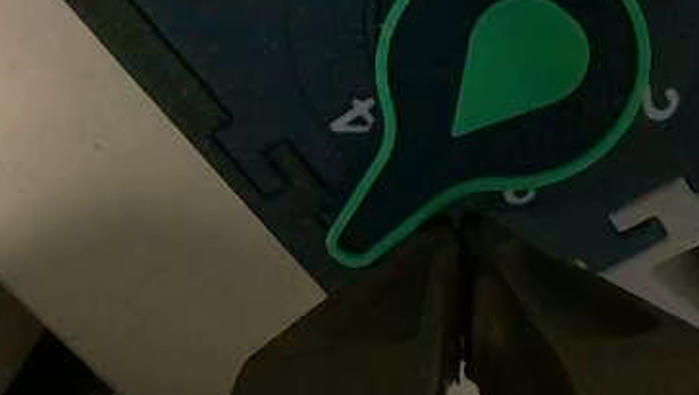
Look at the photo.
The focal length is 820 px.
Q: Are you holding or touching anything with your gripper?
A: Nothing clearly visible in the jaws
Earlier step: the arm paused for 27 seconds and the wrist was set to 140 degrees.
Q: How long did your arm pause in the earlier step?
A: My arm paused for 27 seconds.
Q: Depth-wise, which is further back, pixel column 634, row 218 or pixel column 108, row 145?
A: pixel column 108, row 145
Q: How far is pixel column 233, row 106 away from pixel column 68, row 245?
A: 15.3 centimeters
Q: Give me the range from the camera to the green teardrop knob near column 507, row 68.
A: 12.0 centimeters
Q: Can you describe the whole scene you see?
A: A dark, dimly lit blue surface carries a teardrop shape with a bright green outline and a solid green teardrop inside it. Pale numerals are printed around the shape, and a plain light-coloured area runs along the left side. Your dark gripper jaws come in from the bottom edge.
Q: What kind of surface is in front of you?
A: It is a dark blue surface printed with pale numbers and line markings.
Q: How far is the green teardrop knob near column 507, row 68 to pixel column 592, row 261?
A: 5.7 centimeters
